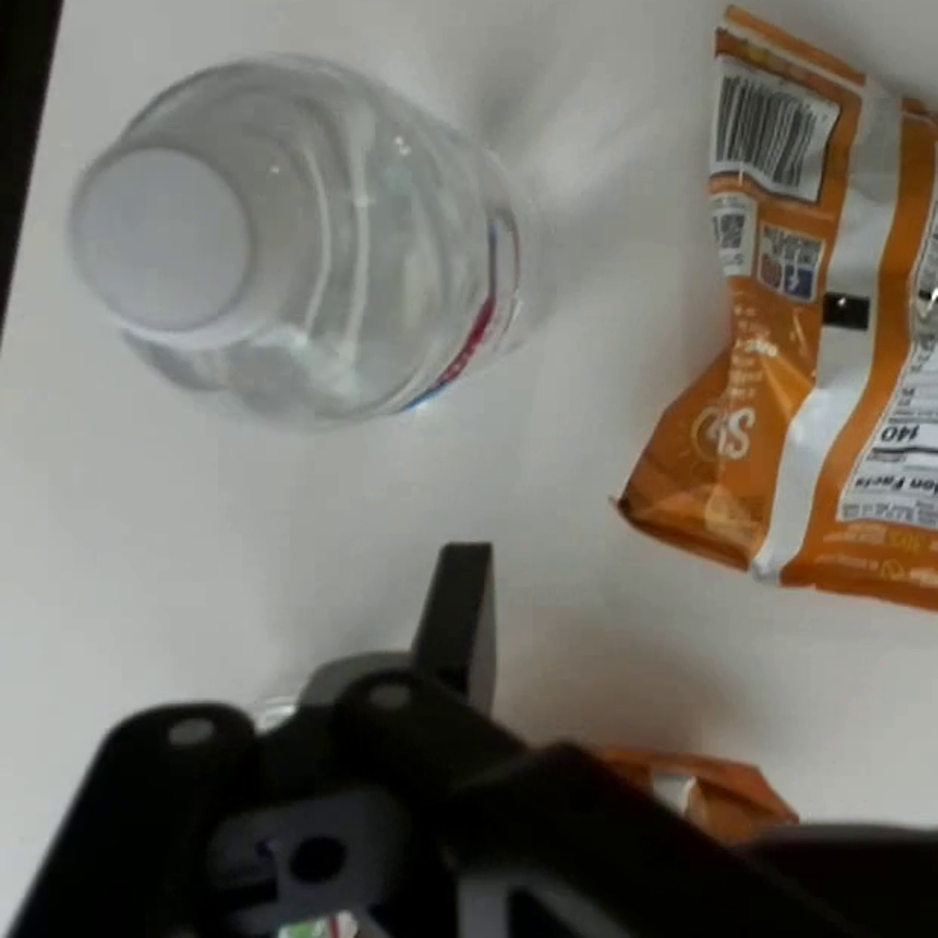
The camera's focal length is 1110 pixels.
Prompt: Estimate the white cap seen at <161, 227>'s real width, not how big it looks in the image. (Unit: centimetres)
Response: Maybe 2 centimetres.

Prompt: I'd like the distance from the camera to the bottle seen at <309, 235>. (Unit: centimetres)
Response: It's about 15 centimetres away.

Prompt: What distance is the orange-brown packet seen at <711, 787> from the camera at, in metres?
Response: About 0.33 metres.

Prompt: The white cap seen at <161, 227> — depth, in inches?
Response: 5 inches or so.

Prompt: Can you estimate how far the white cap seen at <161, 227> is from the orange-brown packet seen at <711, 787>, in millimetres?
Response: The distance is about 244 millimetres.

